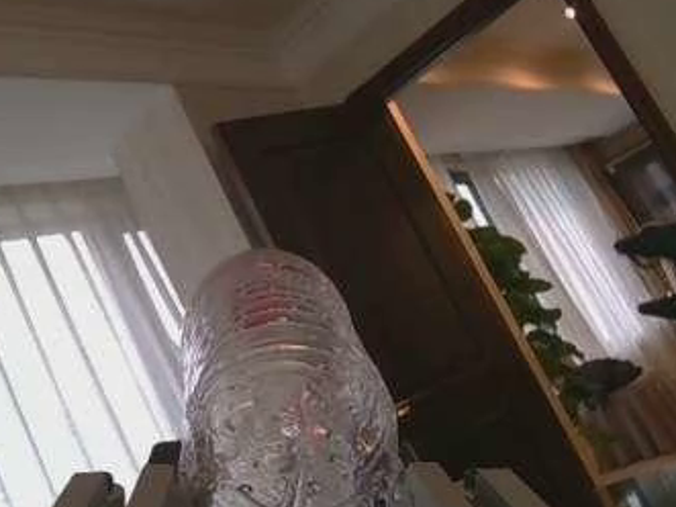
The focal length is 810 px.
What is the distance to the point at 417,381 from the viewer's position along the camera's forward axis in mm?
2615

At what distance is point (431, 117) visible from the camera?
10.353 feet

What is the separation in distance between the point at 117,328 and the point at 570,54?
197.1cm

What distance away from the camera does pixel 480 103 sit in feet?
10.492

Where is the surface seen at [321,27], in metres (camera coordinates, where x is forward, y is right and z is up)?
(3.174, -0.070, 0.879)

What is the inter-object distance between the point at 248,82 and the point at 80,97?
736mm

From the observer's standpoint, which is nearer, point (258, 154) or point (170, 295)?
point (258, 154)

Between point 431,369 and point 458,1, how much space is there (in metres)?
1.263

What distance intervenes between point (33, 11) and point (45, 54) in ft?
0.444

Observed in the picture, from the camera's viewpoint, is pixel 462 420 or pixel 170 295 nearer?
pixel 462 420

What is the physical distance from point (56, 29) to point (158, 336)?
1421 mm

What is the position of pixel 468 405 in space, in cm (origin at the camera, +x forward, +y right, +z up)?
(270.5, 42.3, -50.2)

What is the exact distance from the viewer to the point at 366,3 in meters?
3.049

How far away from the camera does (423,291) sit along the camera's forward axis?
9.262 feet

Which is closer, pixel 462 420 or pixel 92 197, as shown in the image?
pixel 462 420

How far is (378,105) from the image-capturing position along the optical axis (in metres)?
3.069

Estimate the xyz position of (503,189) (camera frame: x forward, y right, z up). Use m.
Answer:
(4.059, 0.794, 0.311)

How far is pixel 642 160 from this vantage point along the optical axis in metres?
2.717

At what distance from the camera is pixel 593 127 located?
9.601 ft

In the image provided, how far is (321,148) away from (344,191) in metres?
0.172

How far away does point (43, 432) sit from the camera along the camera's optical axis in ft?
9.009
